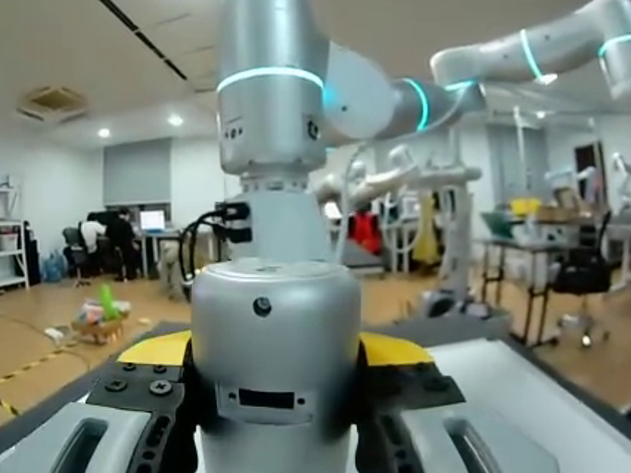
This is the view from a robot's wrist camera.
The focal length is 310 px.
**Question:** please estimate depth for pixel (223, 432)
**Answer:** About 7.4 centimeters.

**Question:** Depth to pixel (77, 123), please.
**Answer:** Approximately 346.8 centimeters.

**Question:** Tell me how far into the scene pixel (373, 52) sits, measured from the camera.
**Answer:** That's 284.5 centimeters.

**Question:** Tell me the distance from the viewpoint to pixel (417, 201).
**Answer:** Roughly 502.8 centimeters from the viewpoint.

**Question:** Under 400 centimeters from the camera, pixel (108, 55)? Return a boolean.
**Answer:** true

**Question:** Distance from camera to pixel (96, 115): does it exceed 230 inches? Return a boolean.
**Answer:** false

